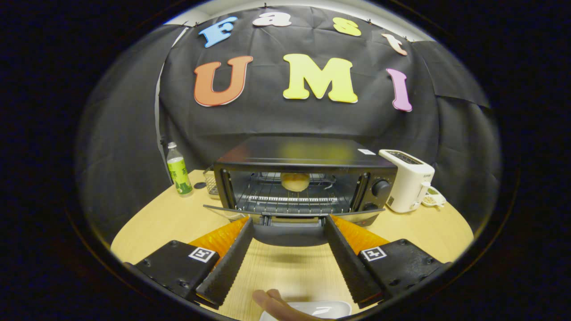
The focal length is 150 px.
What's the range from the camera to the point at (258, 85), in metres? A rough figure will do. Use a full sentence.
The point at (258, 85) lies at roughly 0.55 m from the camera.
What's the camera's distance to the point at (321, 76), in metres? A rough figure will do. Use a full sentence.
Measured from the camera, the point at (321, 76) is 0.55 m away.
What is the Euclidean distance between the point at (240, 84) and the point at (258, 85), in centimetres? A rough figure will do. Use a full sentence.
The distance from the point at (240, 84) to the point at (258, 85) is 9 cm.
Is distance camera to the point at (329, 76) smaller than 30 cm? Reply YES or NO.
NO
